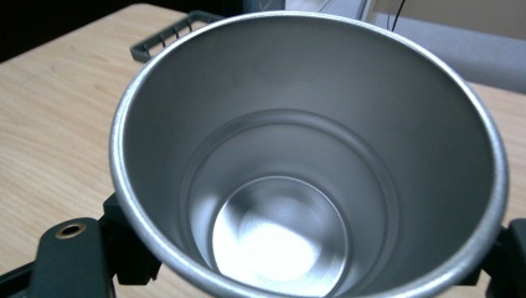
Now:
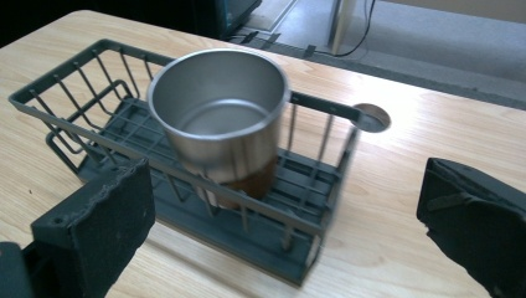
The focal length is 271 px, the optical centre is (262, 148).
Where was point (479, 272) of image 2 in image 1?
on the gripper
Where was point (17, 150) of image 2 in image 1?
[100, 112]
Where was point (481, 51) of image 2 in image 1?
[501, 71]
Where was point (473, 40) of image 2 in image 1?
[492, 60]
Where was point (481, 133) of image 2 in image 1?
out of view
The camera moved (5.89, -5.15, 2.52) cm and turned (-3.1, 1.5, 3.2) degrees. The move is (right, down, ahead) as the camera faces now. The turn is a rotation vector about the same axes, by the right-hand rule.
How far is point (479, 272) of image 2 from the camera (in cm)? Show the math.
Same point in image 1: it moves with the camera, so can't triangulate
Depth by eye ≈ 6.5 cm
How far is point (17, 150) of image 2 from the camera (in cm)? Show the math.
Same point in image 1: (100, 112)
Lens distortion: small
Without the rotation = (100, 112) rotated by (3.1, -1.5, -3.2) degrees = (87, 106)
Parallax in x = 87 − 17 = 70 px
Pixels from centre = 87 − 262 = -175 px
Depth = (focal length × move right − pixels from centre × move ahead) / parallax = (271 × 5.89 − (-175) × 2.52) / 70 = (1596.19 − (-441)) / 70 = 2037.19 / 70 = 29.1 cm
